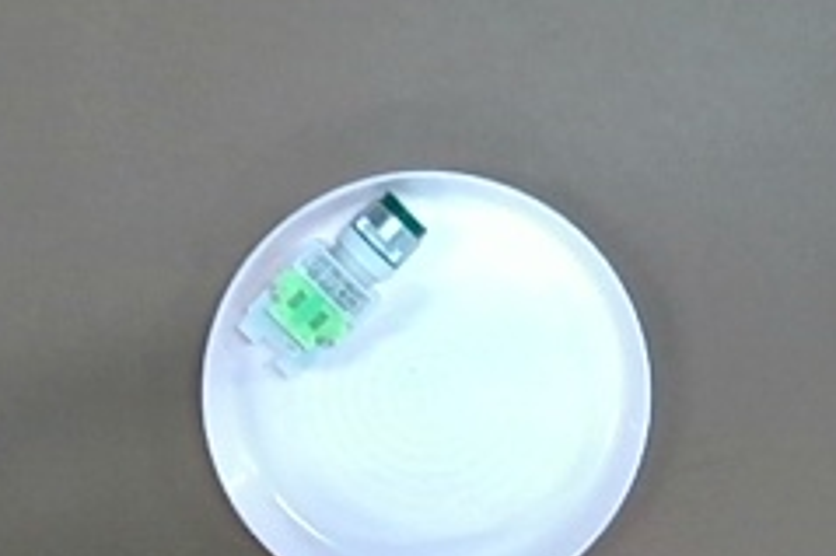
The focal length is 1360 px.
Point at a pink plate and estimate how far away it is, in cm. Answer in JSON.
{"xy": [487, 473], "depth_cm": 57.5}
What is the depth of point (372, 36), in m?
0.556
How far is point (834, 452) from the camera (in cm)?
57.9
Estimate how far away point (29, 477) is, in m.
0.578
